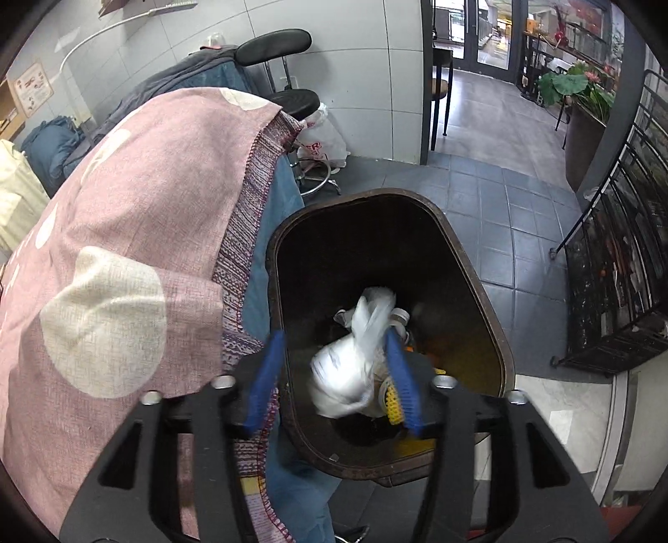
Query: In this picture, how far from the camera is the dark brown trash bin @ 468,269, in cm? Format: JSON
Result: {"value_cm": 23.4}
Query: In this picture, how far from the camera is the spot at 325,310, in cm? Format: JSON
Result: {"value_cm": 50.3}
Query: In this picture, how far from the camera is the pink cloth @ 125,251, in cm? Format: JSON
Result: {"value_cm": 9.3}
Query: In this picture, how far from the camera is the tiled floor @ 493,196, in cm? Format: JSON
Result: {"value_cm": 97.9}
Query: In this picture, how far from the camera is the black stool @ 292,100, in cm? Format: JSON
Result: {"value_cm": 75.1}
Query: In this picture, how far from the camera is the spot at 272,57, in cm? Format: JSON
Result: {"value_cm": 75.4}
